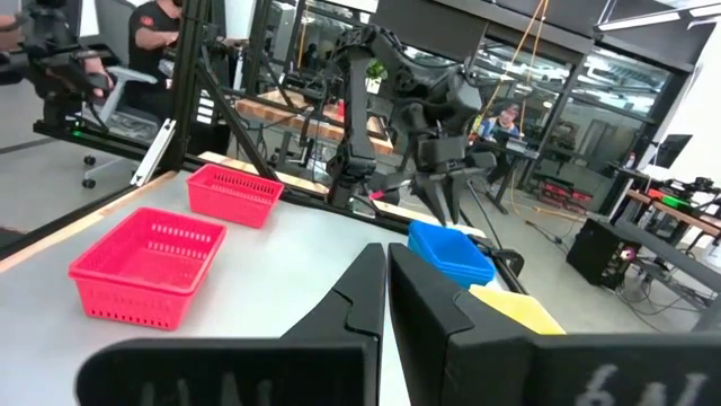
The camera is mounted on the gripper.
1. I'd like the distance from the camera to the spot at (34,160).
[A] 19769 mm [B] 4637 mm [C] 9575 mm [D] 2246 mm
[D]
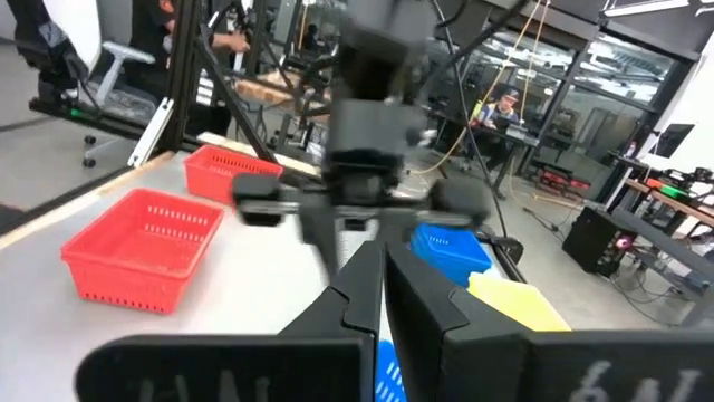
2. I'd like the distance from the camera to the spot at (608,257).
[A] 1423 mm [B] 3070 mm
[B]
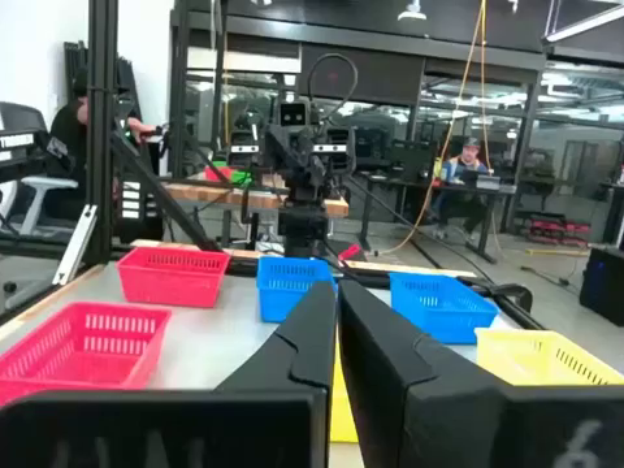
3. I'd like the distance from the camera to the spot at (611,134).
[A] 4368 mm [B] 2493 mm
[A]
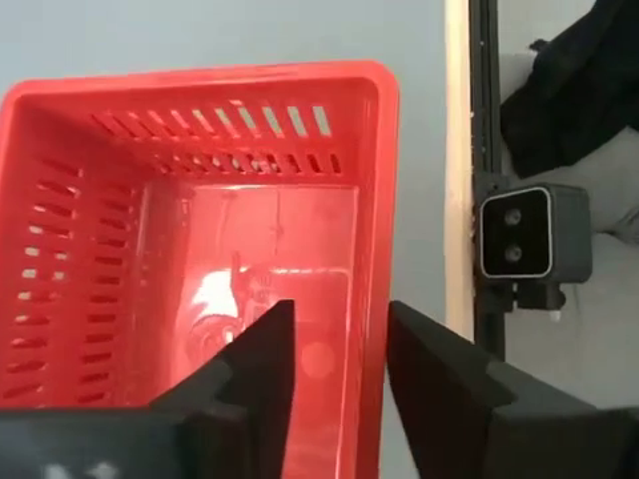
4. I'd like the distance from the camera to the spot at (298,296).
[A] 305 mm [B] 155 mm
[B]
